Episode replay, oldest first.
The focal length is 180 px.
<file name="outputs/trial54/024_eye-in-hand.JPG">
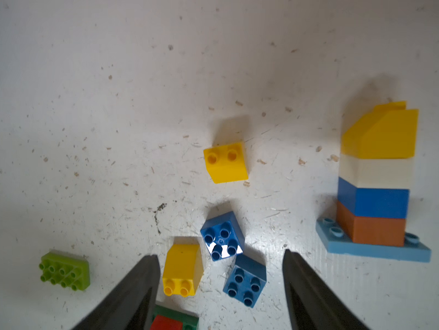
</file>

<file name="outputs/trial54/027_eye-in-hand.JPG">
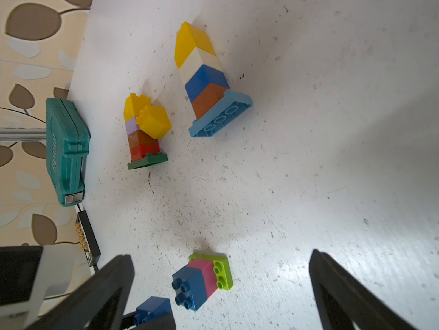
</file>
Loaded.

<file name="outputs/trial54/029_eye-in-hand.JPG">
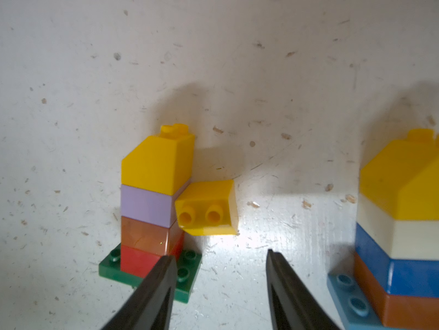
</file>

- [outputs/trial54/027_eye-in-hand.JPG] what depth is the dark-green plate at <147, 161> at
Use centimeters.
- It's about 25.2 centimeters away.
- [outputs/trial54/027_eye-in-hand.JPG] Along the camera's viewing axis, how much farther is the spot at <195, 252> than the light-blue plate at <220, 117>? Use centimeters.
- Close to 8.2 centimeters.
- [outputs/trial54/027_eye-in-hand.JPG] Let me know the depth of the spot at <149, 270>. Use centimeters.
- Estimated at 34.4 centimeters.
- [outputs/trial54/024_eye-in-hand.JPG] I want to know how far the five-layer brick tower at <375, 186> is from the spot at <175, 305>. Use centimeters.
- 23.0 centimeters or so.
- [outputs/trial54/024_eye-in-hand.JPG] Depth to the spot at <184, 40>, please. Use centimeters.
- The camera is 17.0 centimeters from the spot at <184, 40>.
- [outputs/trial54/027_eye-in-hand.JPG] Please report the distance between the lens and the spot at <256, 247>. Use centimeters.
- Approximately 19.8 centimeters.
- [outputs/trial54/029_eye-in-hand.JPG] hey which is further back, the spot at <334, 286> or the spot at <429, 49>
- The spot at <334, 286> is deeper.
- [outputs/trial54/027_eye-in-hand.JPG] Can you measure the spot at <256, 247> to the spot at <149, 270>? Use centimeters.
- It's about 24.4 centimeters.
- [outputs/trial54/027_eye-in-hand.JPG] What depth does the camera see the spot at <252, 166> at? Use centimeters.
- Somewhere near 18.9 centimeters.
